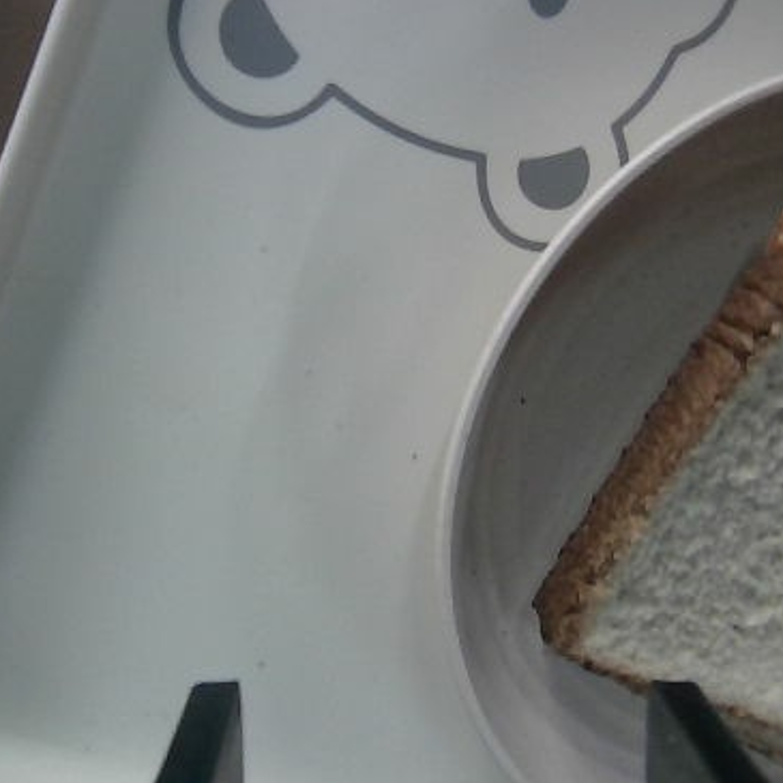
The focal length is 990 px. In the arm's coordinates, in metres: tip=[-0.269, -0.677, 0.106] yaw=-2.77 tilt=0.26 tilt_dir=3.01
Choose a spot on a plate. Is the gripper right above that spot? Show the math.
Plate: at (597, 329)
Spot straight below the gripper: (350, 568)
Error right in the image ≈ 0.055 m
Error up in the image ≈ 0.053 m
Image right, in the arm's axes = (cos(yaw), sin(yaw)) = (cos(-2.77), sin(-2.77)) = (-0.932, -0.363)
Image up, in the arm's axes = (-sin(yaw), cos(yaw)) = (0.363, -0.932)
Move = error right × image right + error up × image up = 0.055 × (-0.932, -0.363) + 0.053 × (0.363, -0.932) = (-0.032, -0.069) m
Target = tip + move = (-0.269, -0.677) + (-0.032, -0.069) = (-0.301, -0.746) m
Length of the move = √((-0.032)² + (-0.069)²) = 0.076 m
Lined up (within 0.02 m)? 0.076 ≥ 0.02, so no
